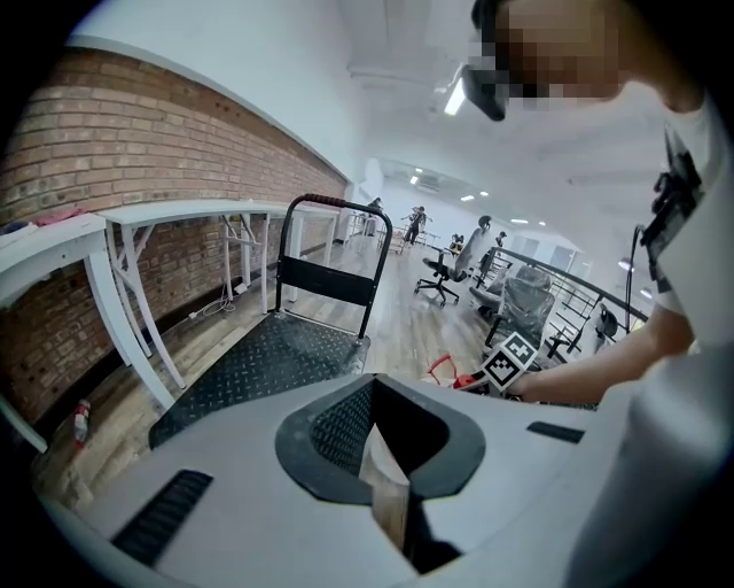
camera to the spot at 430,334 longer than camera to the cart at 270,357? yes
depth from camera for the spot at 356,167 Roughly 307.4 centimetres.
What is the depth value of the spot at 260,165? Its depth is about 111.1 centimetres.
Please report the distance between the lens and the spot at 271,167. Its depth is about 123.0 centimetres.
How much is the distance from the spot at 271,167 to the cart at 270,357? ~159.5 centimetres
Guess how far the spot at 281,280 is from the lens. Around 81.9 centimetres.
